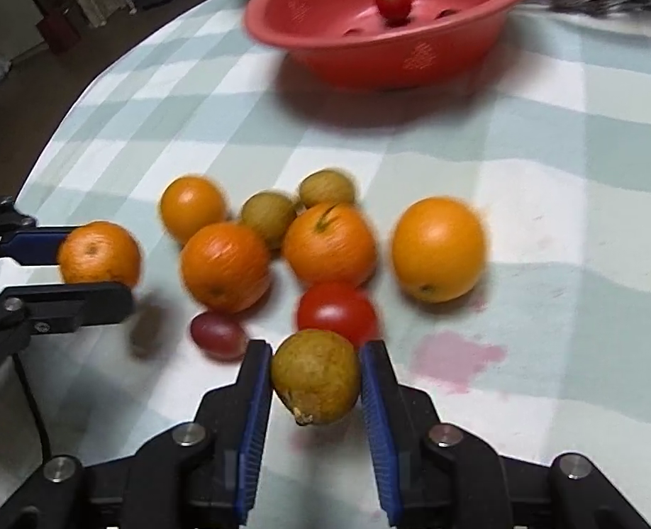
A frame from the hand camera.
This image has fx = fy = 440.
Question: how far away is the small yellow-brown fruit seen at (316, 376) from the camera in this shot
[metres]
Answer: It's 0.108m away.

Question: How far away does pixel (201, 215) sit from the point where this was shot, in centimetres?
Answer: Its depth is about 20.0cm.

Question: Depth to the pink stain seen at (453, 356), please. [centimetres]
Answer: Somewhere near 15.3cm.

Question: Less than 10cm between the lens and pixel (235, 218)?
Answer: no

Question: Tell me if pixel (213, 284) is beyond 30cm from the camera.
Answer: no

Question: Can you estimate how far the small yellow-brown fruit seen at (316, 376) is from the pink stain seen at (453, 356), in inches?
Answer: approx 2.6in

